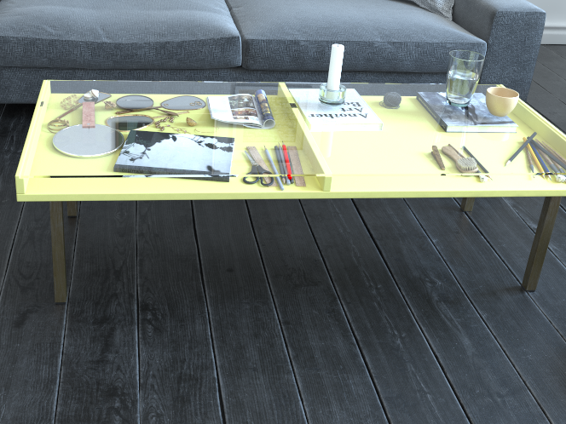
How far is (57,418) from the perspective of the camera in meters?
1.54

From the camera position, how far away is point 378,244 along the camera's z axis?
225 centimetres

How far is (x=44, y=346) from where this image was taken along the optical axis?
1.73 metres

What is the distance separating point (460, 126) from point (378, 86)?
167 cm

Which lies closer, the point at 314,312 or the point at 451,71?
the point at 314,312

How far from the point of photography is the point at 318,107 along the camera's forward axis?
11.9m

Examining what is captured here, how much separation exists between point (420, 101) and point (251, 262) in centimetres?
1018

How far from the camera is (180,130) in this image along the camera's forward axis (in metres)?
11.6

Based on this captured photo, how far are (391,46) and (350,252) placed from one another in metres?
1.02

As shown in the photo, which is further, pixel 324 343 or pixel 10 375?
pixel 324 343

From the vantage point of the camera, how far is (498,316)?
2005mm

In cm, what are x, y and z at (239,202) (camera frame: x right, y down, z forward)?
(-14, -3, 240)

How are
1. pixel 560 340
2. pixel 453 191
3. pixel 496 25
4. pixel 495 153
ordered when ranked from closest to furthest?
pixel 453 191 < pixel 560 340 < pixel 496 25 < pixel 495 153

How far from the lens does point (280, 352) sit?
5.89 ft

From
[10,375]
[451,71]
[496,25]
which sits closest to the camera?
[10,375]

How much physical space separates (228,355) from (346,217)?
755 mm

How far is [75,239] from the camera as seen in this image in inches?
83.7

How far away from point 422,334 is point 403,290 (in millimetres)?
178

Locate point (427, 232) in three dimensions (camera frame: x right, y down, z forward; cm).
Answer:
(44, 6, 234)

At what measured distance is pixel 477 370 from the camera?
71.4 inches

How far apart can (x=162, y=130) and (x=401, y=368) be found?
33.3ft

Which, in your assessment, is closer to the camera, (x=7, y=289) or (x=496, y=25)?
(x=7, y=289)

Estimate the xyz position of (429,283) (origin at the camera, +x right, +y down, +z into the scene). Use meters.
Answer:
(0.39, 0.19, 2.10)
